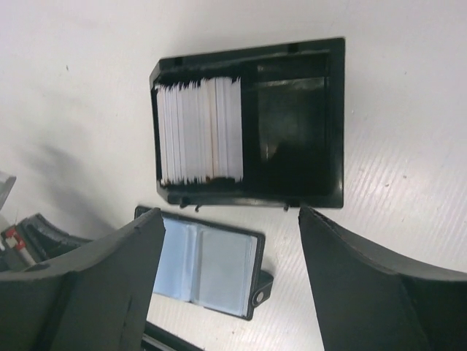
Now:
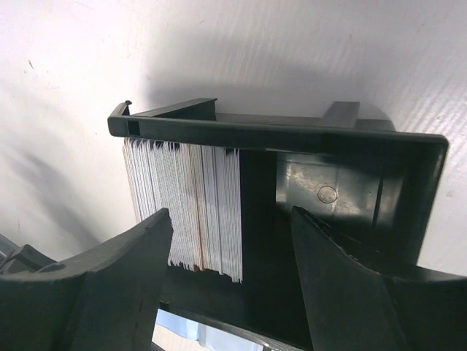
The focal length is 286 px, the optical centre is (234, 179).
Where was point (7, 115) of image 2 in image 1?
[33, 112]
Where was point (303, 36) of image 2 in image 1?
[270, 31]
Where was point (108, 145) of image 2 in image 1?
[127, 122]
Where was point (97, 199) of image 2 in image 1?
[107, 174]
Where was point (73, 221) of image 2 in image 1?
[78, 203]
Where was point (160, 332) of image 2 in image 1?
[155, 305]
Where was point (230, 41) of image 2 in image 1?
[225, 38]
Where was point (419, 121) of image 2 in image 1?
hidden
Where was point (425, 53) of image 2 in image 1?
[336, 34]
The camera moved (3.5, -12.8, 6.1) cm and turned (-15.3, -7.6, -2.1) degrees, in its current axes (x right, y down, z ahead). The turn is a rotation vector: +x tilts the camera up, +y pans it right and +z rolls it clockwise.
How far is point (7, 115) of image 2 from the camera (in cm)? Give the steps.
In image 1: (33, 112)
Lens distortion: small
Corrected for the turn = (33, 112) rotated by (15.3, 7.6, 2.1) degrees = (72, 26)
Parallax in y = 26 - 115 = -89 px
Pixels from centre = 26 - 179 = -153 px
Depth = (focal length * move down - pixels from centre * move ahead) / parallax = (286 * (-12.8) - (-153) * 6.1) / (-89) = (-3660.8 - (-933.3)) / (-89) = -2727.5 / (-89) = 30.6 cm
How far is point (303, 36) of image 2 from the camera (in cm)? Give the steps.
In image 1: (270, 31)
Lens distortion: small
Corrected for the turn = (270, 31) rotated by (15.3, 7.6, 2.1) degrees = (330, -89)
Parallax in y = -89 - 36 = -125 px
Pixels from centre = -89 - 179 = -268 px
Depth = (focal length * move down - pixels from centre * move ahead) / parallax = (286 * (-12.8) - (-268) * 6.1) / (-125) = (-3660.8 - (-1634.8)) / (-125) = -2026 / (-125) = 16.2 cm
